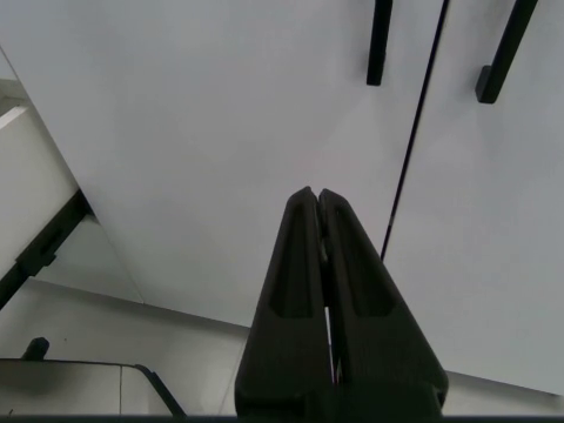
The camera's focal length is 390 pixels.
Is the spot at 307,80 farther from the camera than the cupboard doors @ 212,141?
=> no
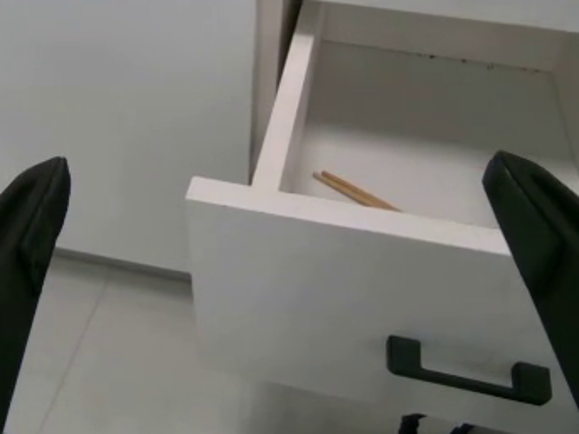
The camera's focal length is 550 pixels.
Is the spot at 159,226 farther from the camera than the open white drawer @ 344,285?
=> yes
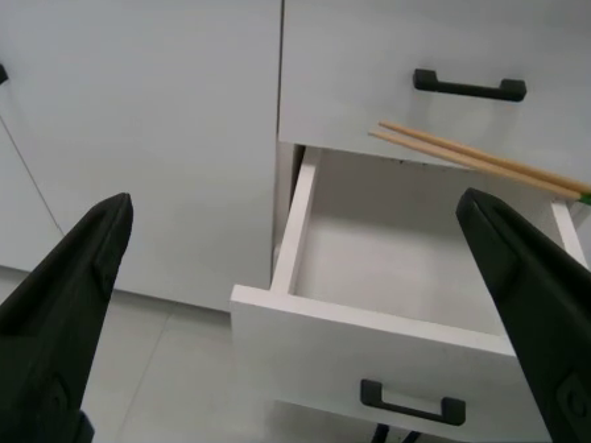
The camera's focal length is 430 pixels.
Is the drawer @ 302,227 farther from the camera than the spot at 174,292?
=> no
